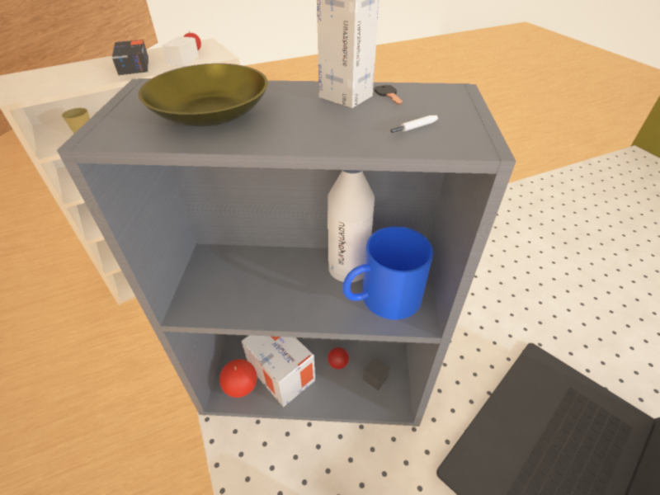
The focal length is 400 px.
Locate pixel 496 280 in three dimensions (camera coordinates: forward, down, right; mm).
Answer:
(989, 83, 412)

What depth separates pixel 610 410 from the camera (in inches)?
29.22

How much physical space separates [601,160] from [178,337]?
147.1 centimetres

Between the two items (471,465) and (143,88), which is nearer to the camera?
(143,88)

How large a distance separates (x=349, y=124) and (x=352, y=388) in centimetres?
54.8

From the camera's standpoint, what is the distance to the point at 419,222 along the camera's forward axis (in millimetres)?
615

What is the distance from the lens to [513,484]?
2.145 feet

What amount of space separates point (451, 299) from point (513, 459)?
1.276 feet

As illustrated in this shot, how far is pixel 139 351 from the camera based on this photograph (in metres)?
1.711

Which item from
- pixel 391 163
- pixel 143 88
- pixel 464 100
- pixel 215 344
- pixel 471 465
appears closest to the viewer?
pixel 391 163

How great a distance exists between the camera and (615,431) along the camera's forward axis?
71.3 cm

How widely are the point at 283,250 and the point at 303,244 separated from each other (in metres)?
0.034

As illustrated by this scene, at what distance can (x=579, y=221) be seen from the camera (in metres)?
1.151

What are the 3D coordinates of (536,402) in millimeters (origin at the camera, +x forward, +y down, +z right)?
(754, 292, 390)

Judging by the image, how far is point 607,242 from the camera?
1088 millimetres

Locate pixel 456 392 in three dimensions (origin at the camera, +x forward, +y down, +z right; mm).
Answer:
(782, 283, 248)

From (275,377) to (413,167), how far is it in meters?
0.477

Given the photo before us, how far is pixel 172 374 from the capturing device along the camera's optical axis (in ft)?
5.355

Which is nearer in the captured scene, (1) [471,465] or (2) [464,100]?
(2) [464,100]

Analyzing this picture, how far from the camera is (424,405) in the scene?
67.5cm

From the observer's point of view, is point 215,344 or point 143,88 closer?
point 143,88

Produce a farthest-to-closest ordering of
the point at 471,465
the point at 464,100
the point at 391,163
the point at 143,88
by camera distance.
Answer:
1. the point at 471,465
2. the point at 464,100
3. the point at 143,88
4. the point at 391,163

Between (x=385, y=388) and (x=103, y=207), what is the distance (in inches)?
23.17
